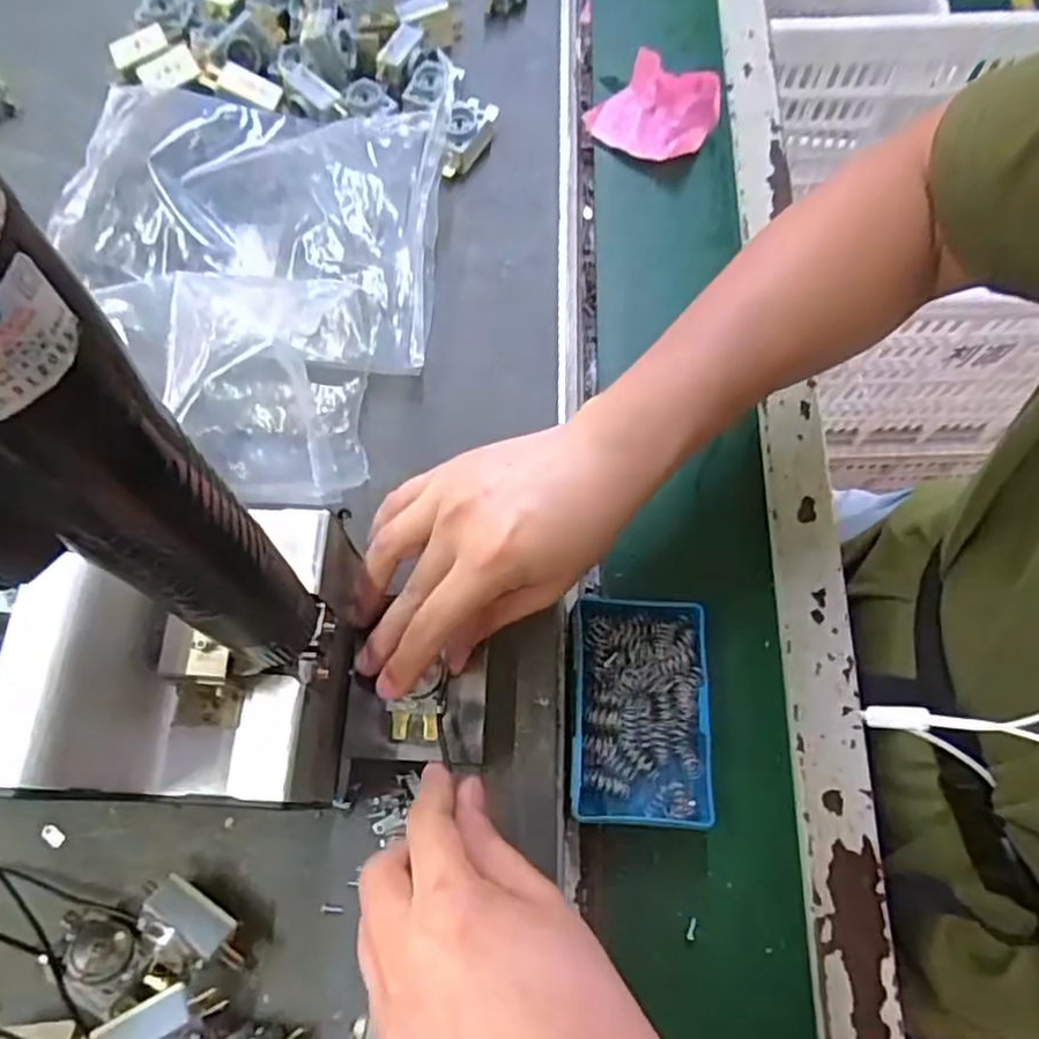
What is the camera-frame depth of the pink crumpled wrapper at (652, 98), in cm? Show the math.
Opposite edges: (588, 110), (700, 150)
Actual size across the view ≈ 8.6 cm
Apparent size = √((700 − 588)² + (150 − 110)²) = 119 px
Focal length ≈ 720 px
Distance from the camera = focal length × actual size / apparent size = 720 × 8.6 / 119 = 52.0 cm
